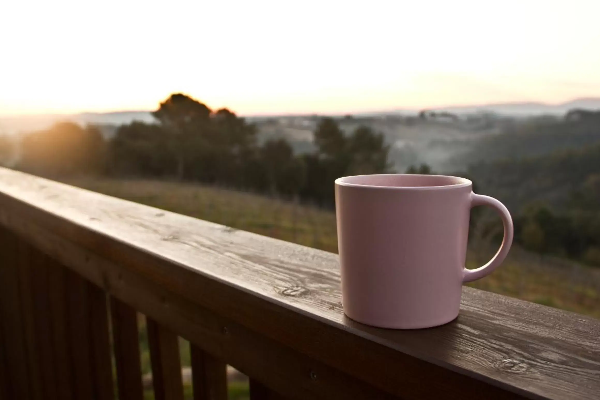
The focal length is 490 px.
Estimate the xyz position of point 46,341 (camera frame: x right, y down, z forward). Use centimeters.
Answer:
(-58, 32, 115)

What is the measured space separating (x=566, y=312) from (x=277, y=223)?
8.67 feet

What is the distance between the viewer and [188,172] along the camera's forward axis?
113 inches

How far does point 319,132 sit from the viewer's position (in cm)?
174

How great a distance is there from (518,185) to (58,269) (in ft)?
5.88

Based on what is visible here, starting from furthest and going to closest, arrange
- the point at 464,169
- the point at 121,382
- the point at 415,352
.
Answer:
1. the point at 464,169
2. the point at 121,382
3. the point at 415,352

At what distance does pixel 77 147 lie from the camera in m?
3.23

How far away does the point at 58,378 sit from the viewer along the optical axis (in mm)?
1098

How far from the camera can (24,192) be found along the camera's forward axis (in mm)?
1182

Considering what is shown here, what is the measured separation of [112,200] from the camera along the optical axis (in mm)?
1057

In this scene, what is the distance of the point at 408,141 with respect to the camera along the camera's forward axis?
150 centimetres

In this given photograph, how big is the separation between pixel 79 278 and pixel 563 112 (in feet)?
9.20

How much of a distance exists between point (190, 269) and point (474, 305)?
0.31 metres

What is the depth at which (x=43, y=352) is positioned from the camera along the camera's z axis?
1165 millimetres

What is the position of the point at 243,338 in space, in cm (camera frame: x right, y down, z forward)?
(-6, 15, 54)

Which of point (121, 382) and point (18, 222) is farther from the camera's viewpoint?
point (18, 222)

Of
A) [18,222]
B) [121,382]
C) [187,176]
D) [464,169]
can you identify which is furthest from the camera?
[187,176]

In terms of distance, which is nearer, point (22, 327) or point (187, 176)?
point (22, 327)

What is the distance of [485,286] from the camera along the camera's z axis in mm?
5691

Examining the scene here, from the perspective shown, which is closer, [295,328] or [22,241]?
[295,328]

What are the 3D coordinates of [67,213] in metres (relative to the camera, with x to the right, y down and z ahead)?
(-0.42, 0.02, 0.90)

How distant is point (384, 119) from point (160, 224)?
112cm

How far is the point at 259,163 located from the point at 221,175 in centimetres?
36
